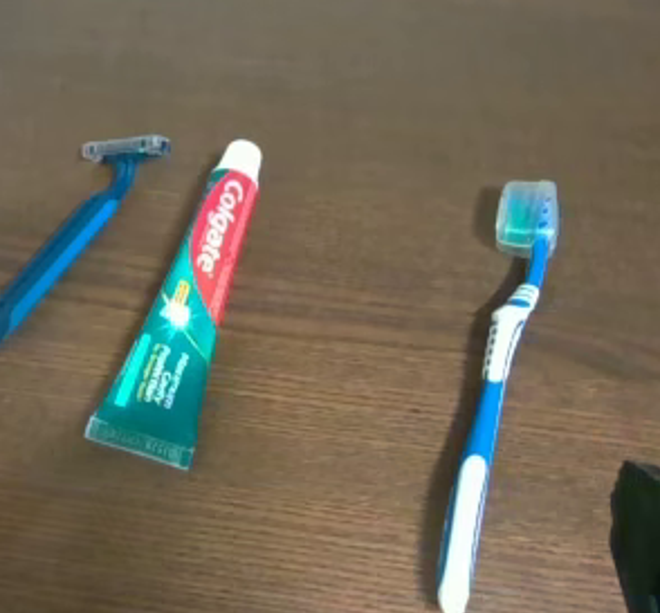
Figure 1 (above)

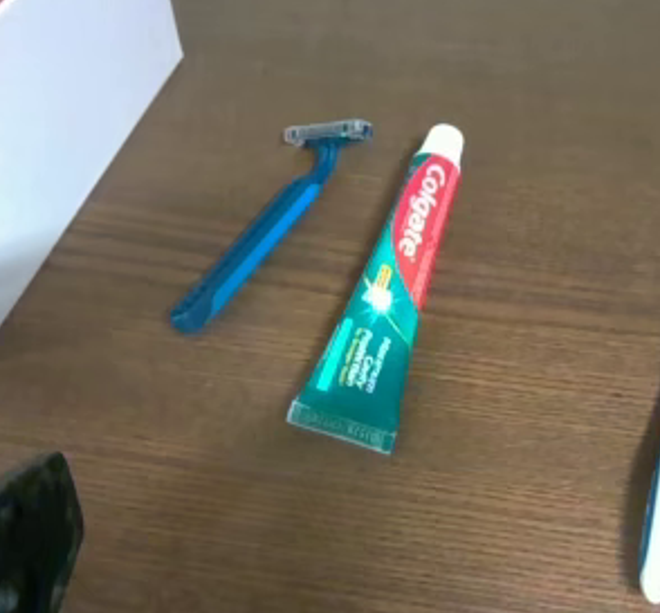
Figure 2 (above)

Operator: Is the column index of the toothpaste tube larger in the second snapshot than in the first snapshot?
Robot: yes
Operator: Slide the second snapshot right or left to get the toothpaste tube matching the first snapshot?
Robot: left
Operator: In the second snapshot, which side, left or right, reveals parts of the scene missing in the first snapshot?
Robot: left
